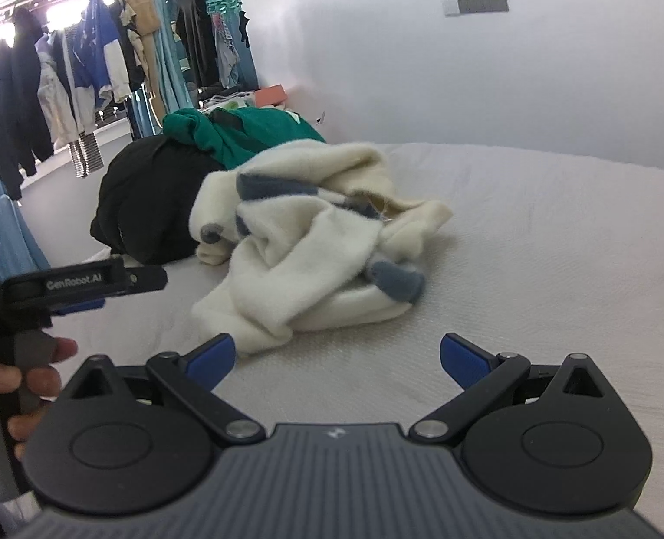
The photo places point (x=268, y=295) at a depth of 26.7 centimetres.
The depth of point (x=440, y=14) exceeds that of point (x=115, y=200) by 69.6 centimetres.
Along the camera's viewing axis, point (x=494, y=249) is 33.2 centimetres out.
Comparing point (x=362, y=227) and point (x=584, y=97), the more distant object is point (x=584, y=97).
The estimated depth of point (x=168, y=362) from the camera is 8.3 centimetres.
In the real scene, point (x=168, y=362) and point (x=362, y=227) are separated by 22.9 centimetres, point to point.
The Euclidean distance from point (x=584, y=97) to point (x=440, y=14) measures 83.0 centimetres.
